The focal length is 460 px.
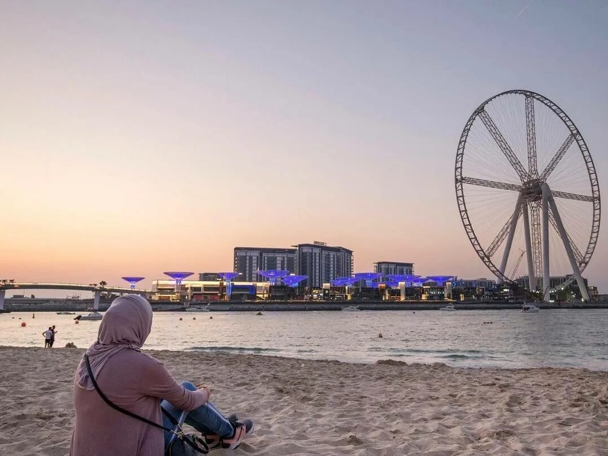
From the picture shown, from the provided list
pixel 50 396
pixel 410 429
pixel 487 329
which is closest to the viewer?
pixel 410 429

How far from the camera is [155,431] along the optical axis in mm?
3046

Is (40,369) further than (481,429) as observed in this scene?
Yes

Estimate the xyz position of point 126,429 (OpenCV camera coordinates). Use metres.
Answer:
(-1.13, 1.28, 2.95)

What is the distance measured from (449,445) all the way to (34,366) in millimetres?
9647

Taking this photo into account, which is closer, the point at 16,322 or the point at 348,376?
the point at 348,376

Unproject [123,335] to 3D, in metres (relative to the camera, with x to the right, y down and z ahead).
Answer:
(-1.14, 0.68, 2.93)

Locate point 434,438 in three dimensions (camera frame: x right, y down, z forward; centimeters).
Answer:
(153, 247, 543)

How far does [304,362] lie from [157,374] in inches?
440

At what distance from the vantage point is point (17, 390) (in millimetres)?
7669

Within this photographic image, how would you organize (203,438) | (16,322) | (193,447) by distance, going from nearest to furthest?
(193,447), (203,438), (16,322)

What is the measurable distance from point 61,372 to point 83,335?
28956 mm

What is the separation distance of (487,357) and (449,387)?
1316 centimetres

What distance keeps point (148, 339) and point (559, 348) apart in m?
26.1

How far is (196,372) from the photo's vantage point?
1086cm

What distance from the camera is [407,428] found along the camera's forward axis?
5878mm

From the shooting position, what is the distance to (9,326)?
5072cm

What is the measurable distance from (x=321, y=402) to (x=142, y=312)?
5.17 metres

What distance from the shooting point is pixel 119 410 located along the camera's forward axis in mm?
2899

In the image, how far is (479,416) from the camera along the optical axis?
21.5 feet

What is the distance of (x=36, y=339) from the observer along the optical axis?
31180mm

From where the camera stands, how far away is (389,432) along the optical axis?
5.65 meters

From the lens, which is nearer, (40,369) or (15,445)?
(15,445)
